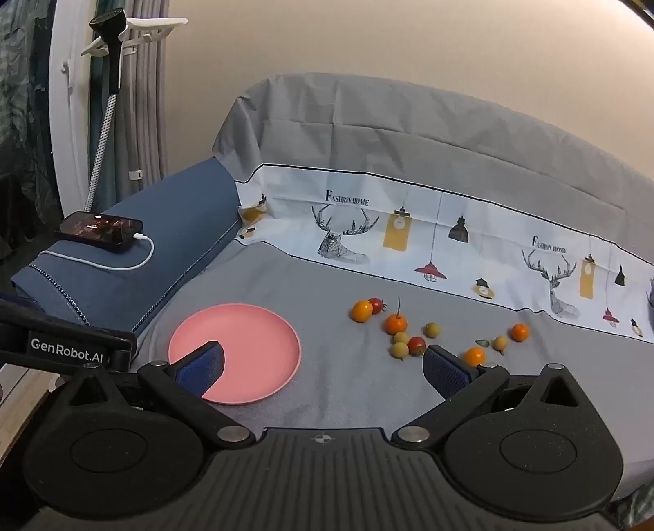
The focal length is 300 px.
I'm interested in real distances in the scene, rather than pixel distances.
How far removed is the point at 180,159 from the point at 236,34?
53.2 centimetres

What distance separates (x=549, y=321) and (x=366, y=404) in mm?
506

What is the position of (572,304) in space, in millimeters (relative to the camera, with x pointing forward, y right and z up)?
(635, 678, -85)

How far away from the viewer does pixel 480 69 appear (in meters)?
0.665

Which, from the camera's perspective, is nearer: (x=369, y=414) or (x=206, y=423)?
(x=206, y=423)

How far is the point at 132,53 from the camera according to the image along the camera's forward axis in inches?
22.44

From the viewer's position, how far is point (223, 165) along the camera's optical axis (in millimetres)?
762

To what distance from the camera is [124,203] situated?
0.496 m

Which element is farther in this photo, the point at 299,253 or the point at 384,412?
the point at 299,253

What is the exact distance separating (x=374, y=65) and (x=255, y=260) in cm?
66.2

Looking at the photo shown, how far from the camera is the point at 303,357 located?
467 millimetres

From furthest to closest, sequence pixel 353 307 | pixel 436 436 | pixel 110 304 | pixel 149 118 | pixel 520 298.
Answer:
pixel 149 118 > pixel 520 298 > pixel 353 307 > pixel 110 304 > pixel 436 436

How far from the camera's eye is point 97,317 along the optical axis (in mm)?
324

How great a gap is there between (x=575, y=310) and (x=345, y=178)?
731 millimetres

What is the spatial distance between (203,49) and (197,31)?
0.090 meters

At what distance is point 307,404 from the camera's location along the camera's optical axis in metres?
0.392

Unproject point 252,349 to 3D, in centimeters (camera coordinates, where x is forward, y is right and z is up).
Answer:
(45.5, -11.2, -11.7)

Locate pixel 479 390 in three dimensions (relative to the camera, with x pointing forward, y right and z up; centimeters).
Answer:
(7.3, 4.3, -3.2)

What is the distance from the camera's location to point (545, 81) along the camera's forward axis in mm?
612

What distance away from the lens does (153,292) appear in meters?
0.452

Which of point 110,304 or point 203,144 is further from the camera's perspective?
point 203,144

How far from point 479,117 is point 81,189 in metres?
1.385

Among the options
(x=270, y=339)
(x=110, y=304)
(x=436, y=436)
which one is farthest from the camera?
(x=270, y=339)
